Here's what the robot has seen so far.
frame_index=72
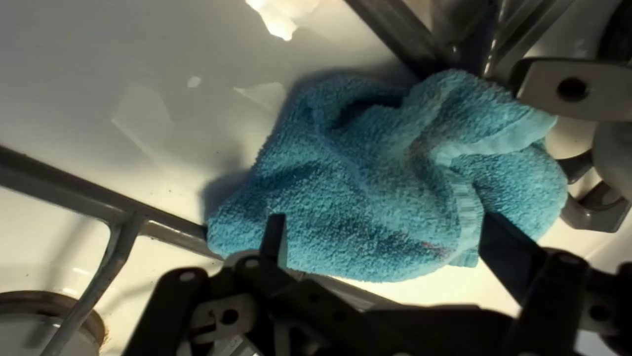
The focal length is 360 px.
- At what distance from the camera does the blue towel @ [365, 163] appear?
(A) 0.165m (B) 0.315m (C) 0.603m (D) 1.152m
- (A)
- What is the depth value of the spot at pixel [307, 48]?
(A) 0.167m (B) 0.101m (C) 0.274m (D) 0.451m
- (A)
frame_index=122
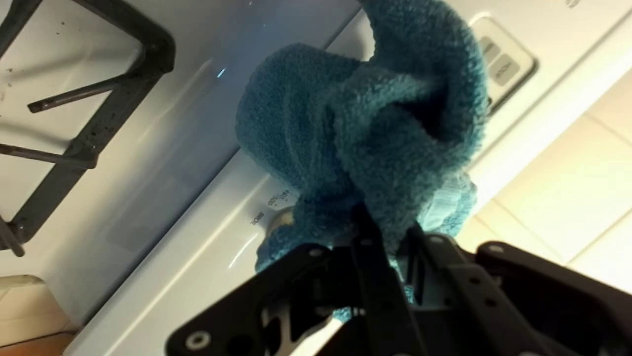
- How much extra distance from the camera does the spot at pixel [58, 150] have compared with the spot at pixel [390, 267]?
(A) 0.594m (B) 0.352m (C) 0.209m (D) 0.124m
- (C)
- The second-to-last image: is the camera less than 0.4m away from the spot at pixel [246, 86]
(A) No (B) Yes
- (B)
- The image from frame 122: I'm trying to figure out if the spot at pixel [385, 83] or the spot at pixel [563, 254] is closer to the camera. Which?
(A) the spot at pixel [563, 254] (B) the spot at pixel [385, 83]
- (B)
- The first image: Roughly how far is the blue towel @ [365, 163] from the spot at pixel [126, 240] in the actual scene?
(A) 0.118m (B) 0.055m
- (A)
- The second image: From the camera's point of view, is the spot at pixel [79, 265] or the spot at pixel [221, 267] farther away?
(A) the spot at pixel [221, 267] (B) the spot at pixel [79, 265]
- (B)
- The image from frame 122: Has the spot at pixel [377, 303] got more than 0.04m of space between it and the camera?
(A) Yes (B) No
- (A)
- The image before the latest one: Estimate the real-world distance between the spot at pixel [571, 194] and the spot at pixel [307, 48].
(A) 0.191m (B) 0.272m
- (B)
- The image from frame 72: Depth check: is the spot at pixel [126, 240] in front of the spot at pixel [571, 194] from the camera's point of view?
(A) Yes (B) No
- (A)
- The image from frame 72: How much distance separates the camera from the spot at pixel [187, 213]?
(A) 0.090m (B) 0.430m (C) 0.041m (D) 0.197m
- (D)
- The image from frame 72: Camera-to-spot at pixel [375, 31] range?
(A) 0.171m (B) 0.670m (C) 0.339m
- (A)
